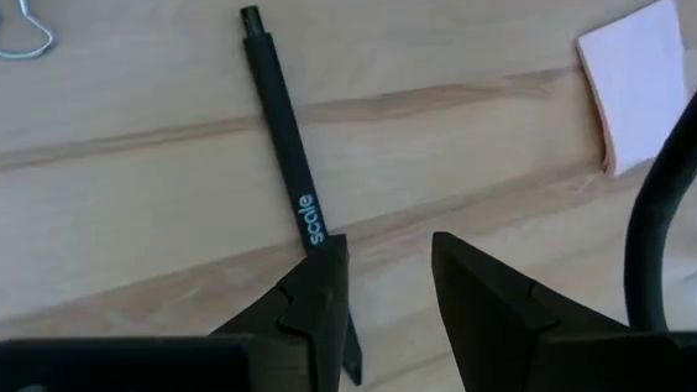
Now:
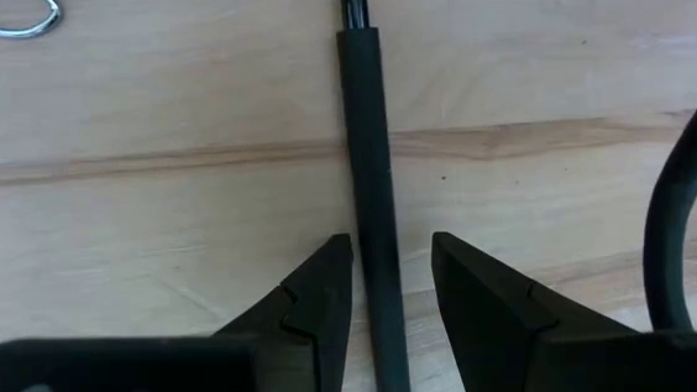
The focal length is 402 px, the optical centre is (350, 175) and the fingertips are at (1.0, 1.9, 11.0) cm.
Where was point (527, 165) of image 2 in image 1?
[409, 122]
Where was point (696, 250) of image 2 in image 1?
[550, 177]
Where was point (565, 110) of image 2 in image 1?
[430, 80]
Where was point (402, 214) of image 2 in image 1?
[322, 166]
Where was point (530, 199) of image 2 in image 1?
[417, 148]
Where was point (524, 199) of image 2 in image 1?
[412, 148]
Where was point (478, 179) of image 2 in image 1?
[375, 136]
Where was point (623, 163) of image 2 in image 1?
[480, 116]
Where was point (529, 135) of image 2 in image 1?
[407, 100]
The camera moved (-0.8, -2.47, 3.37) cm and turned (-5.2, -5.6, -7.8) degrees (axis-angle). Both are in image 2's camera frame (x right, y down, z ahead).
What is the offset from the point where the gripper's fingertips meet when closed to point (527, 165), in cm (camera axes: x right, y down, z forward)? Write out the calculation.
Match in image 1: (409, 122)
Lens distortion: small
Corrected for the turn = (409, 122) rotated by (5.2, 5.6, 7.8) degrees = (461, 95)
Parallax in y = 95 - 165 = -70 px
Pixels from centre = 95 - 175 = -80 px
Depth = (focal length * move down - pixels from centre * move ahead) / parallax = (402 * (-2.47) - (-80) * 3.37) / (-70) = (-992.94 - (-269.6)) / (-70) = -723.34 / (-70) = 10.3 cm
Right of the camera = (x - centre x) * depth / focal length = (527 - 350) * 10.3 / 402 = 4.5 cm
Down from the camera = (y - centre y) * depth / focal length = (165 - 175) * 10.3 / 402 = -0.3 cm
Offset = (right, down, depth) - fingertips = (4.5, -0.3, 10.3) - (1.0, 1.9, 11.0) = (3.5, -2.2, -0.7) cm
If I closed now, would that point be between the fingertips? no
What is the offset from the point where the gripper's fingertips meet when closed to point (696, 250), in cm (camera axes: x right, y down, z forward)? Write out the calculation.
Match in image 1: (550, 177)
Lens distortion: small
Corrected for the turn = (550, 177) rotated by (5.2, 5.6, 7.8) degrees = (602, 171)
Parallax in x = 602 - 696 = -94 px
Pixels from centre = 602 - 350 = 252 px
Depth = (focal length * move right - pixels from centre * move ahead) / parallax = (402 * (-0.8) - 252 * 3.37) / (-94) = (-321.6 - 849.24) / (-94) = -1170.84 / (-94) = 12.5 cm
Right of the camera = (x - centre x) * depth / focal length = (696 - 350) * 12.5 / 402 = 10.8 cm
Down from the camera = (y - centre y) * depth / focal length = (250 - 175) * 12.5 / 402 = 2.3 cm
Offset = (right, down, depth) - fingertips = (10.8, 2.3, 12.5) - (1.0, 1.9, 11.0) = (9.8, 0.4, 1.5) cm
If I closed now, would that point be between the fingertips? no
